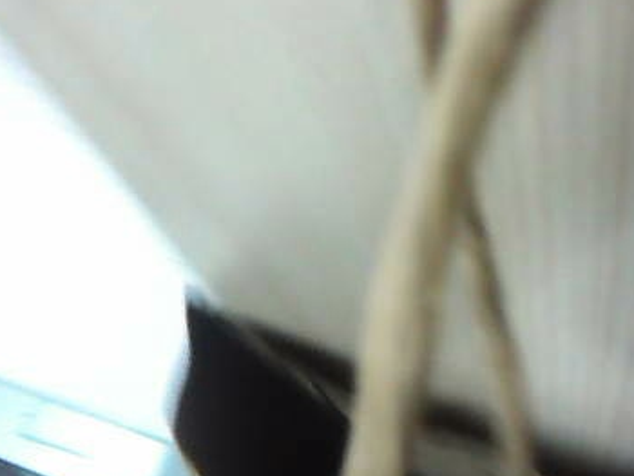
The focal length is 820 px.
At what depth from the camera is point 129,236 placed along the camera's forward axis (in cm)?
31.6

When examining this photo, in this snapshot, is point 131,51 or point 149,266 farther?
point 149,266

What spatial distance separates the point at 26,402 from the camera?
296 millimetres

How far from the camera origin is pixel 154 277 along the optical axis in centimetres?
30.4

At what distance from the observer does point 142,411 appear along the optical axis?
27.8 cm

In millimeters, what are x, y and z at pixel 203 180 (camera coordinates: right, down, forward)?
(-14, -7, 105)

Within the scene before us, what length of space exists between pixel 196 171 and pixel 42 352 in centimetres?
21.8

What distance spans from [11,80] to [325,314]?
11.78 inches

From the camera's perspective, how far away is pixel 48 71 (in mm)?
102

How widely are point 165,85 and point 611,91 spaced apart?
0.047 metres

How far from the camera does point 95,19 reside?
0.288ft

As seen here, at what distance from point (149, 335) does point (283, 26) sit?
231mm

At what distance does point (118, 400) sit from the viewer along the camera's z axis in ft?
0.928

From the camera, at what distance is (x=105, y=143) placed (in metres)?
0.111

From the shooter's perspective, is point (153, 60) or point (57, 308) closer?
point (153, 60)

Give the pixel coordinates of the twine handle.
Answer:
[410,223]

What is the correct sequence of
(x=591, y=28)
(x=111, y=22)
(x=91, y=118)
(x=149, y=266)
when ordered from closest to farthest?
(x=591, y=28) → (x=111, y=22) → (x=91, y=118) → (x=149, y=266)

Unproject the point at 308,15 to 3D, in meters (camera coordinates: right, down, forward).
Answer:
(-0.001, -0.019, 0.071)
